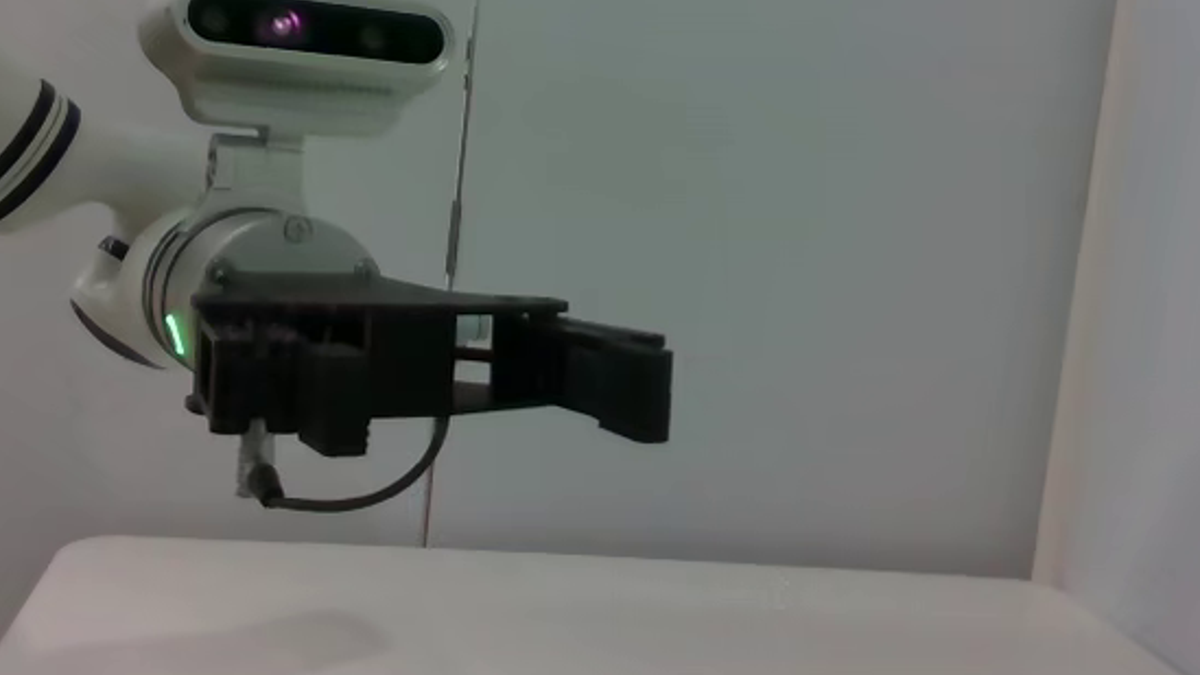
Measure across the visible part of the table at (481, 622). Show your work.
Real size ≈ 56.4 cm
Endpoints: (14, 622), (1100, 622)
Size in the image = 1100 - 14 = 1086 px
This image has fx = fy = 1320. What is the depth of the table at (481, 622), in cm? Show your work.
Depth = focal length · real size / size in the image = 1320 · 56.4 / 1086 = 68.6 cm
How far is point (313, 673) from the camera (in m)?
0.574
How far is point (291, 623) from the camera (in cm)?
62.1
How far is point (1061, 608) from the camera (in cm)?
75.7
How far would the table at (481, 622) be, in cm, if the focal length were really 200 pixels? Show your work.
Depth = focal length · real size / size in the image = 200 · 56.4 / 1086 = 10.4 cm
